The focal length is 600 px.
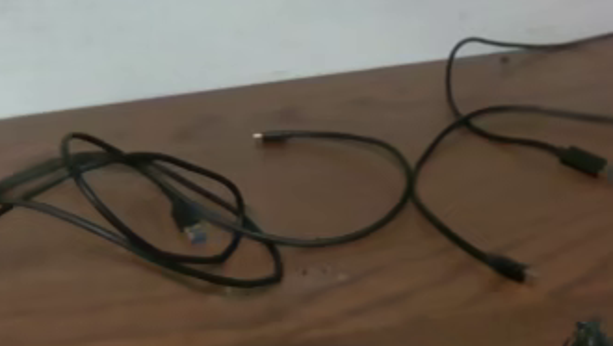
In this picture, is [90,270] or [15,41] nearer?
[90,270]

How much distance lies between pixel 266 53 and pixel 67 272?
317mm

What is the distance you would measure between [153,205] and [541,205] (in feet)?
0.881

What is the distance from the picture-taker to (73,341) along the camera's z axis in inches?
12.72

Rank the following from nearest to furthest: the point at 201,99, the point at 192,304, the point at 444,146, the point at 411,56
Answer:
1. the point at 192,304
2. the point at 444,146
3. the point at 201,99
4. the point at 411,56

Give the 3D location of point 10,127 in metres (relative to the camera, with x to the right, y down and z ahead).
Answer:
(-0.288, -0.044, 0.559)

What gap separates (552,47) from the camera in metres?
0.655

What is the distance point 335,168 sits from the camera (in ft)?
1.537

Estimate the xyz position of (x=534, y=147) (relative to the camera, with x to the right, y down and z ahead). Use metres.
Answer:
(0.172, -0.019, 0.480)

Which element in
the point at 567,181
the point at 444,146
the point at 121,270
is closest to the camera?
the point at 121,270

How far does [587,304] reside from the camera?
337mm

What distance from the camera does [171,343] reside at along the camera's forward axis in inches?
12.61

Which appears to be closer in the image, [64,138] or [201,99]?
[64,138]

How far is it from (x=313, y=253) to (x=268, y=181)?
94mm

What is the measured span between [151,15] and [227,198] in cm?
22.8

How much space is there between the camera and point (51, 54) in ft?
1.838

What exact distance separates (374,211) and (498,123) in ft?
0.542

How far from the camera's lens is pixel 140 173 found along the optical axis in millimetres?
473

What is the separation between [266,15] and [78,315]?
355mm

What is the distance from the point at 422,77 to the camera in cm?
60.7

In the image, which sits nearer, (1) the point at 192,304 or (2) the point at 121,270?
(1) the point at 192,304

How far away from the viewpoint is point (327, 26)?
1.991ft

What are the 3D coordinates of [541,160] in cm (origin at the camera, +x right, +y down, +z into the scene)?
(17.2, -0.9, 46.4)
